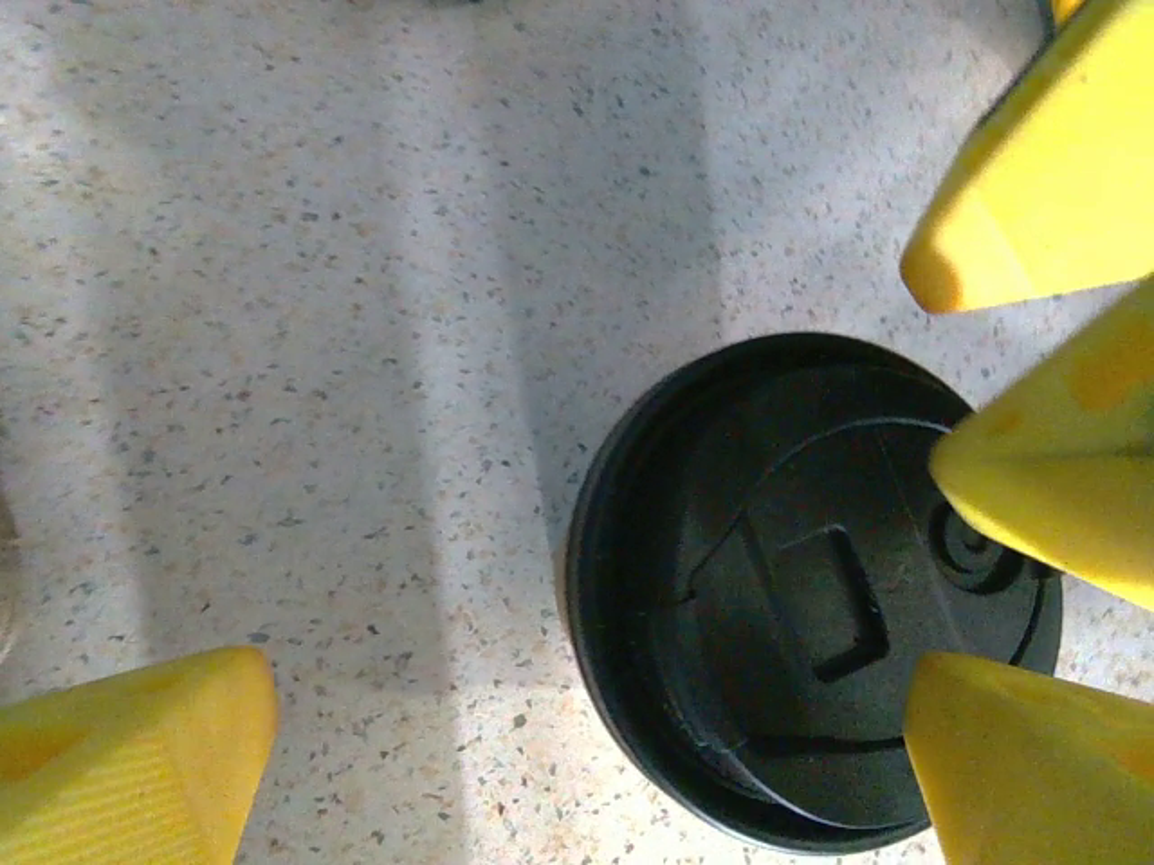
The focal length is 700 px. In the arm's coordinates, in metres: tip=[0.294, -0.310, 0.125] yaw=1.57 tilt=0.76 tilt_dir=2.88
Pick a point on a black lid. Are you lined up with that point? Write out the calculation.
Black lid: pixel (770, 557)
Spot straight below the gripper: (493, 647)
Gap right in the picture ~ 0.031 m
Gap up in the picture ~ 0.018 m
Picture right, in the arm's axes = (cos(yaw), sin(yaw)) = (cos(1.57), sin(1.57)) = (0.001, 1.000)
Picture up, in the arm's axes = (-sin(yaw), cos(yaw)) = (-1.000, 0.001)
Move = gap right * picture right + gap up * picture up = 0.031 * (0.001, 1.000) + 0.018 * (-1.000, 0.001) = (-0.018, 0.031) m
New position = tip + move = (0.294, -0.310) + (-0.018, 0.031) = (0.276, -0.279) m
Length of the move = sqrt((-0.018)**2 + 0.031**2) = 0.036 m
Lined up (within 0.02 m)? 0.036 >= 0.02, so no
